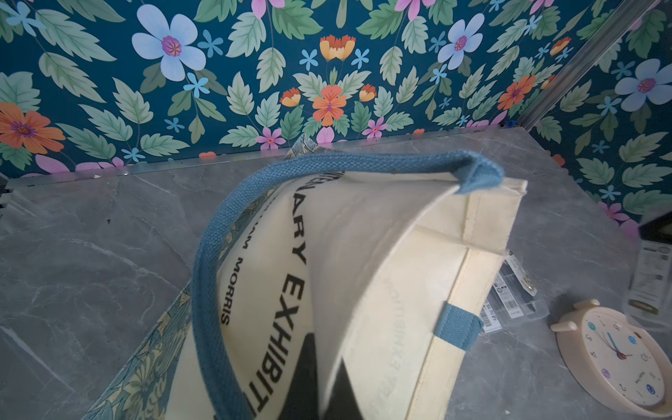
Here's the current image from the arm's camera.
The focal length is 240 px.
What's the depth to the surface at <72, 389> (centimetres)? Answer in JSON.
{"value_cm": 27.2}
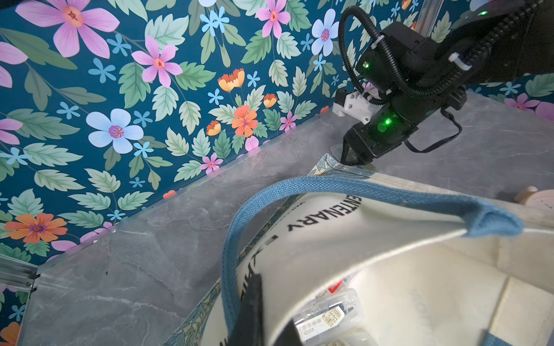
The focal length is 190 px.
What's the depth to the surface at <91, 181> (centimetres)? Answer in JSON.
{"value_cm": 40.3}
